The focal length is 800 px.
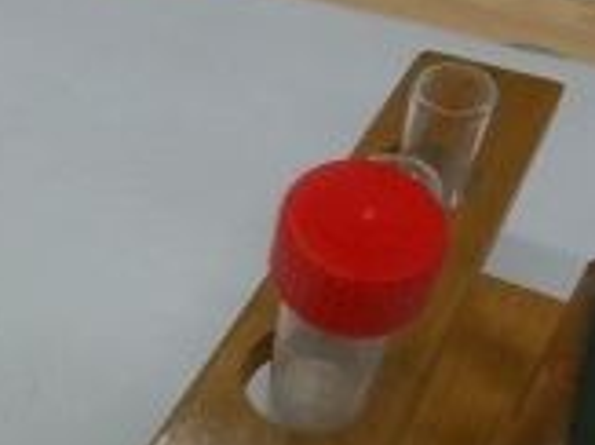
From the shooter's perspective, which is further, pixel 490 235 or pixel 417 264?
pixel 490 235

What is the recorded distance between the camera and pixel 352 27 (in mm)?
378

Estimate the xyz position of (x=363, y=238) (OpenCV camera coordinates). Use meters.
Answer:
(0.007, 0.002, 0.096)

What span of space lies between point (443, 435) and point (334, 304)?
12.8 centimetres

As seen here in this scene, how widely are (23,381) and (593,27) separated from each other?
325 mm

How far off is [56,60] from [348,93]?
13.3 cm

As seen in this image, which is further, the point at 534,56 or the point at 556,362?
the point at 534,56

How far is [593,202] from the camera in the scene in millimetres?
298

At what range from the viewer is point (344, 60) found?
35.9 centimetres

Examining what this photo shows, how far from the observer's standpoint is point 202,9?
15.36 inches

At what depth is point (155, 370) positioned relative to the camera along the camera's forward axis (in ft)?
0.778

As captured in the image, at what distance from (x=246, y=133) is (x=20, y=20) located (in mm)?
146

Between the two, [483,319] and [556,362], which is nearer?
[556,362]

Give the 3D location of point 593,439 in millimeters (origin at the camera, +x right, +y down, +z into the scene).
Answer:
(31, 24, 90)

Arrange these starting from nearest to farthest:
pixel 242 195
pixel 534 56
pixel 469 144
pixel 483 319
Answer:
pixel 469 144, pixel 483 319, pixel 242 195, pixel 534 56

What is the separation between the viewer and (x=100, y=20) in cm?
38.3

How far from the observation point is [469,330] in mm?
235

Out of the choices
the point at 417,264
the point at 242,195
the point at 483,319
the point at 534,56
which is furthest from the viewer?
the point at 534,56

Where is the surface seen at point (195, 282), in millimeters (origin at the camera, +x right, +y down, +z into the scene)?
(-35, 20, 263)

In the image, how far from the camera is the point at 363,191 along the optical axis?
0.331 feet

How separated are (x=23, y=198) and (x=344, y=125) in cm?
13.0

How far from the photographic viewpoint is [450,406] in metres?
0.216

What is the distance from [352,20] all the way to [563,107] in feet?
0.340
